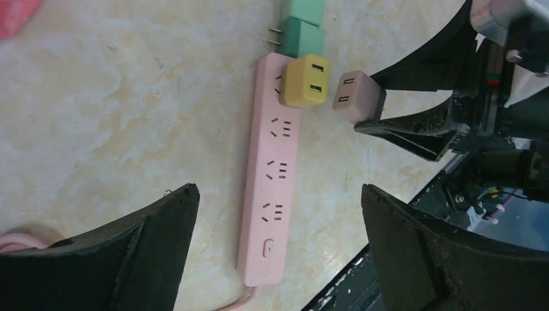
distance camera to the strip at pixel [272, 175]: 27.6 cm
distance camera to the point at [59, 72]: 22.0 cm
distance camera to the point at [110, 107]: 23.7 cm
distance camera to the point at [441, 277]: 7.6 cm
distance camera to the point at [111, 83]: 23.7 cm
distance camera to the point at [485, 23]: 12.4 cm
